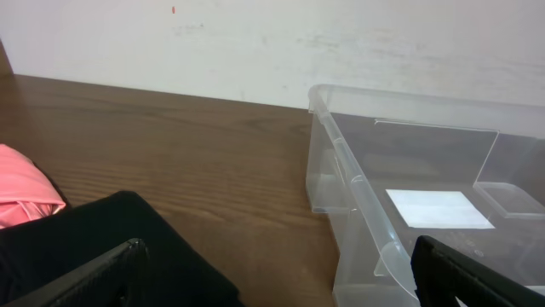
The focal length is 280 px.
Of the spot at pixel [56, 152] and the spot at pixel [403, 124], the spot at pixel [403, 124] is higher.
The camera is 24.3 cm above the tabletop.
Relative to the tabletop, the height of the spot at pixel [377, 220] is 13.3 cm.
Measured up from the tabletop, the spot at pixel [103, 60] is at 5.3 cm.
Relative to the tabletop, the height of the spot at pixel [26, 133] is 0.0 cm.
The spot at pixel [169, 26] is 13.6 cm above the tabletop.
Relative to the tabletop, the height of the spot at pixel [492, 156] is 6.2 cm.
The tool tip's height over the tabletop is 16.3 cm.
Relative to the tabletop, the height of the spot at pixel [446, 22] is 21.0 cm.
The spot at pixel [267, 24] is 16.3 cm above the tabletop.
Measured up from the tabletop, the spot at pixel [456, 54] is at 15.8 cm.
